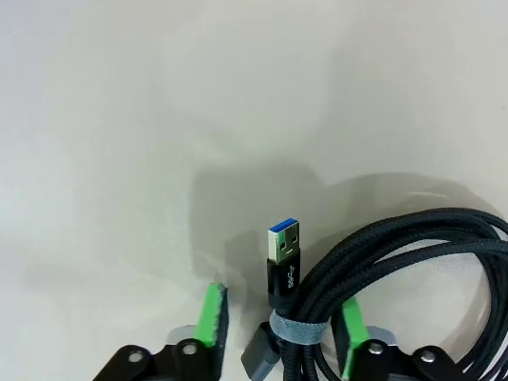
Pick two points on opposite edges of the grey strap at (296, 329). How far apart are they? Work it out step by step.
True size ~ 2.2 cm
Edges: (270, 324), (322, 335)
Size in the image = sqrt((322 - 270)**2 + (335 - 324)**2) = 53 px
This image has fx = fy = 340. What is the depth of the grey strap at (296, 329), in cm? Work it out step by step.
Depth = focal length * true size / size in the image = 340 * 2.2 / 53 = 14.1 cm
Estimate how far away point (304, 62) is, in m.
0.12
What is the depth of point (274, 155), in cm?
13.3
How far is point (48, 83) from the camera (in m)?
0.12
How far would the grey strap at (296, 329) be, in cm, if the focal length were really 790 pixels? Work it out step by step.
Depth = focal length * true size / size in the image = 790 * 2.2 / 53 = 32.8 cm
